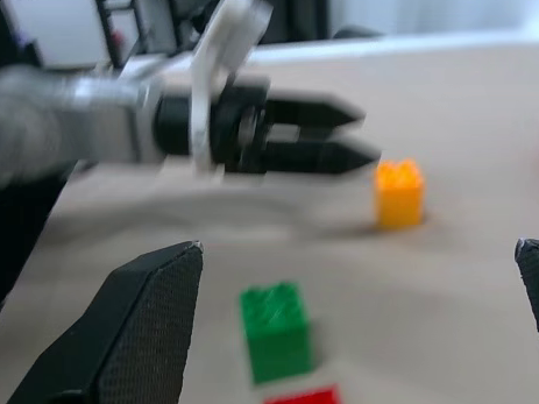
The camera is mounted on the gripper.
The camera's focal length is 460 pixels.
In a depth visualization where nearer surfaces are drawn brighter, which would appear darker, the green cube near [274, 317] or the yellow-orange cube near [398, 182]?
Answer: The yellow-orange cube.
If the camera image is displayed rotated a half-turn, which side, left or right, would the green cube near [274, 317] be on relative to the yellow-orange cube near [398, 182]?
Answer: Right.
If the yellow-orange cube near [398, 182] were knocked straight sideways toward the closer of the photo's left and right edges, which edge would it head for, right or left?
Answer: Right.
